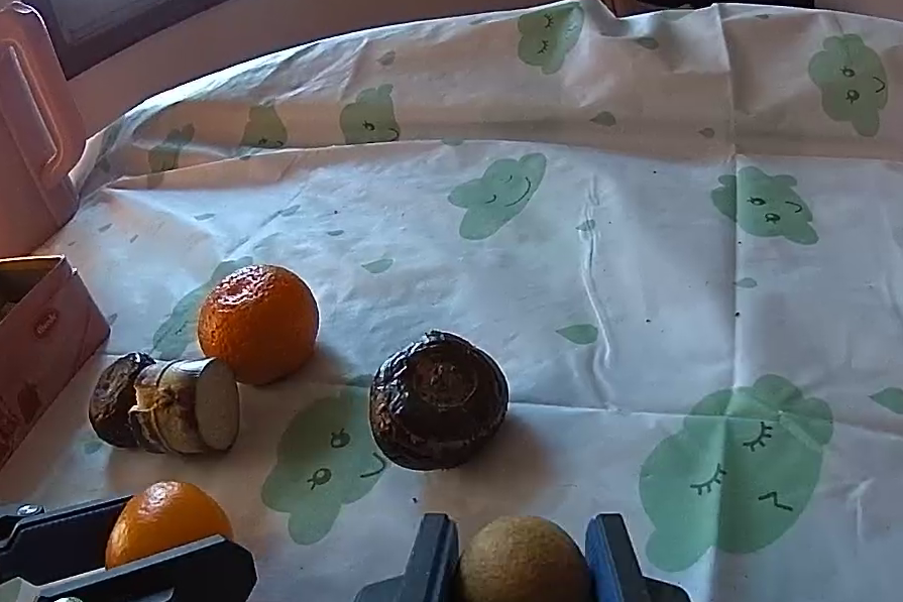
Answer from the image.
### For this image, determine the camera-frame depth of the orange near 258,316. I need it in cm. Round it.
The orange near 258,316 sits about 20 cm away.

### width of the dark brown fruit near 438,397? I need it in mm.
It's about 40 mm across.

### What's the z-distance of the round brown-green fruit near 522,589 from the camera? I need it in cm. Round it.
Somewhere near 10 cm.

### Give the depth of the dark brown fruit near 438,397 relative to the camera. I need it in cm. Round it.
About 17 cm from the camera.

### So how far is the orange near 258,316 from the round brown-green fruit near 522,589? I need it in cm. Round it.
That's roughly 15 cm.

